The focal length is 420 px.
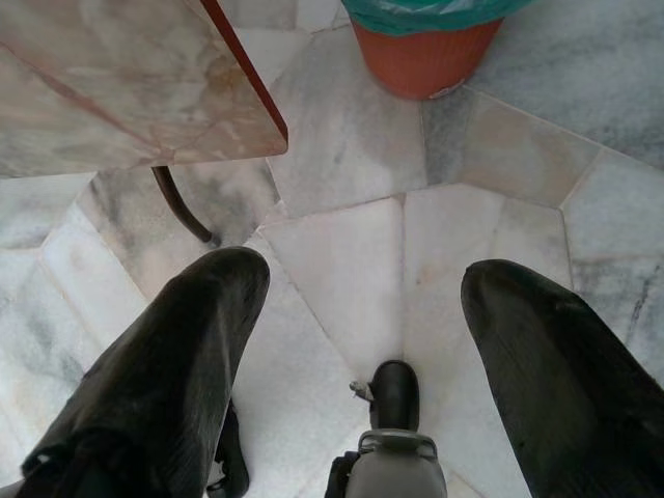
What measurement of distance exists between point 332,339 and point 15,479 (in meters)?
0.589

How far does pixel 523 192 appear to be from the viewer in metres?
0.645

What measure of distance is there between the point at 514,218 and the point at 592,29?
340 millimetres

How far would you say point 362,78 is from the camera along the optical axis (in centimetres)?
70.4

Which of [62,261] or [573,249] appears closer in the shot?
[573,249]

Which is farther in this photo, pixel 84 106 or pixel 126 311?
pixel 126 311

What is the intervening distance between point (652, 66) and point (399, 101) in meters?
0.394

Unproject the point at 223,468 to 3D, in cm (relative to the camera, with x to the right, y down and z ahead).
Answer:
(-17.1, 34.5, 62.8)

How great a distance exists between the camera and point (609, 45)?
66.2cm

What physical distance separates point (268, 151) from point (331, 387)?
390 millimetres

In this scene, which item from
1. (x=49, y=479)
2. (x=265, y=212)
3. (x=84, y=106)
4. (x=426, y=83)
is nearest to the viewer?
(x=49, y=479)

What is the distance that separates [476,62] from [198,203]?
50.4 cm

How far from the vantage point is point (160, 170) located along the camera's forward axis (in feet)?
1.823

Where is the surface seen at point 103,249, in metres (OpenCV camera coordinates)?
(-0.415, 0.011, 0.734)

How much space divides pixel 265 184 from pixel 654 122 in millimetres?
622

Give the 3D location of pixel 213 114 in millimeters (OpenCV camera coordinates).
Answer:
(-103, -109, 347)

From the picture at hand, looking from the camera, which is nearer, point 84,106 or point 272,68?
point 84,106

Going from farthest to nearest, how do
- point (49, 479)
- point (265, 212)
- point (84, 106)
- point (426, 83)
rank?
1. point (265, 212)
2. point (426, 83)
3. point (84, 106)
4. point (49, 479)

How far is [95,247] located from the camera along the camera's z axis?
28.99 inches

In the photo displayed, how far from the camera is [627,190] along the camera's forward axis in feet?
2.059

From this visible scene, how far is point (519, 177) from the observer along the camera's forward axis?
2.130 ft

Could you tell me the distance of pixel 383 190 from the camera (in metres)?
0.675

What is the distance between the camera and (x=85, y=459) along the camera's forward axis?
3.09 inches
